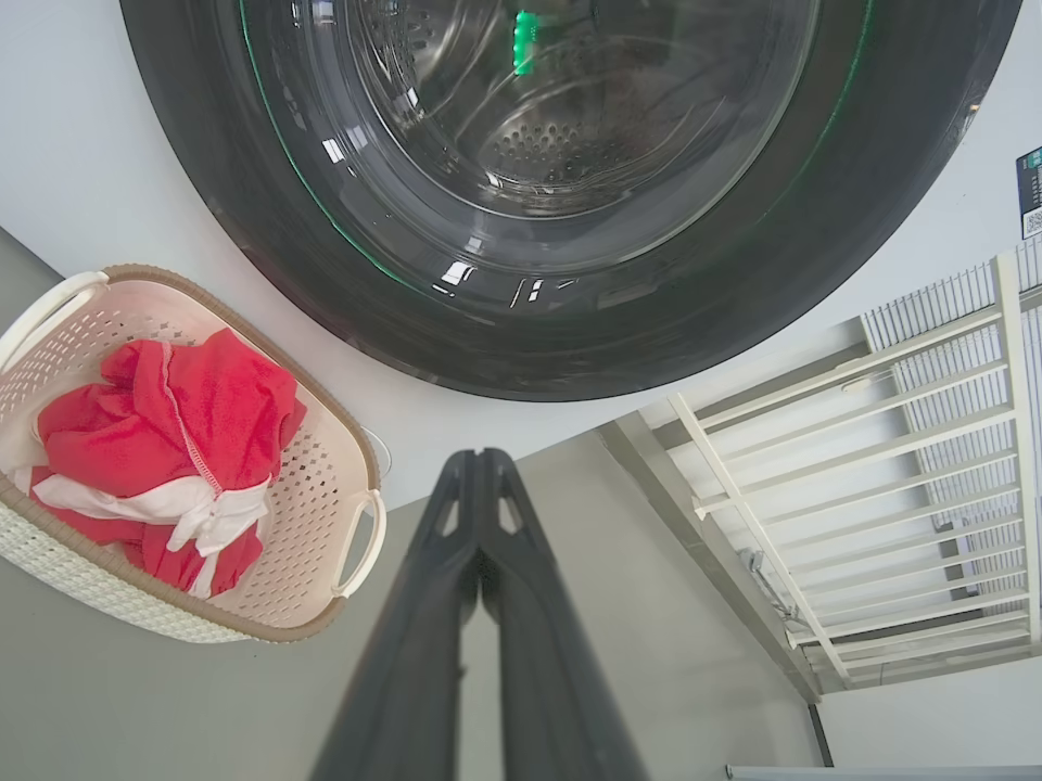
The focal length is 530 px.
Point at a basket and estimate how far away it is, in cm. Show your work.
Position in the image: (117, 305)
Edges: (85, 602), (263, 336)
Apparent size = √((263 - 85)² + (602 - 336)²) = 320 px
Real size ≈ 24.4 cm
Distance = focal length × real size / apparent size = 530 × 24.4 / 320 = 40.4 cm
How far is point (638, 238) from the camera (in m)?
0.383
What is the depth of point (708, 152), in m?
0.347
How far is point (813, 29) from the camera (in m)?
0.287
